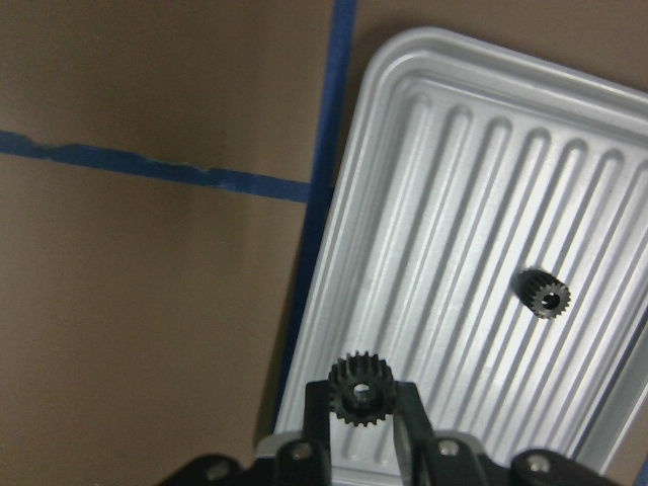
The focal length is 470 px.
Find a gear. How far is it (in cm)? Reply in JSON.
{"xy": [362, 389], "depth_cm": 15.8}
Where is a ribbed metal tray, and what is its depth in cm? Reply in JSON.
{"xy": [496, 161], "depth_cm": 22.6}
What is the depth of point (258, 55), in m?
0.20
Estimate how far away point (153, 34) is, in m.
0.20
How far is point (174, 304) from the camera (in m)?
0.24
